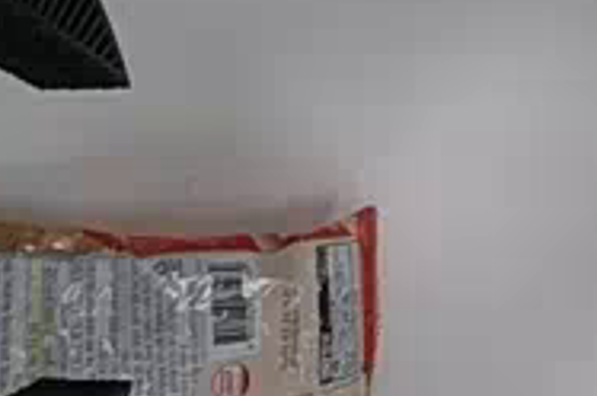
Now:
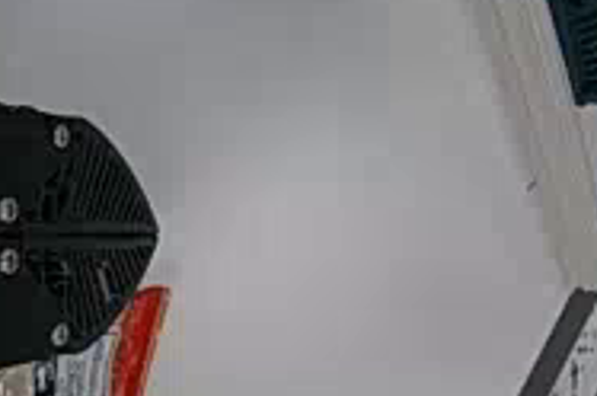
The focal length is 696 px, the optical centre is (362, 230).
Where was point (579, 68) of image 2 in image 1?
out of view
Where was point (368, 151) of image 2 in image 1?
[561, 107]
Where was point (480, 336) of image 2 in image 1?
out of view
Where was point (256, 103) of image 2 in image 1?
[464, 78]
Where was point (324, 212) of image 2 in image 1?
[522, 163]
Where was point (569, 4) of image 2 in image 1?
out of view
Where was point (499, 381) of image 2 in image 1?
out of view
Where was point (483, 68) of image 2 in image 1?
out of view
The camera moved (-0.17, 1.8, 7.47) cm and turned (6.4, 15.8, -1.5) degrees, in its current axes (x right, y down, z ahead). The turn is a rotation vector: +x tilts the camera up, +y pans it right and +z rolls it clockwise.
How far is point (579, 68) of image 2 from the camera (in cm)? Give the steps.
In image 1: out of view, so can't triangulate
Depth by eye ≈ 53.2 cm
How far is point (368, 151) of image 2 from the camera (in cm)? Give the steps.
In image 1: (561, 107)
Lens distortion: small
With the camera's turn undone = (561, 107) rotated by (-6.4, -15.8, 1.5) degrees = (364, 192)
Disparity in y = 192 - 151 = 41 px
Pixels from centre = 192 - 230 = -38 px
Depth = (focal length × move down - pixels from centre × move ahead) / disparity = (696 × 1.8 - (-38) × 7.47) / 41 = (1252.8 - (-283.86)) / 41 = 1536.66 / 41 = 37.5 cm
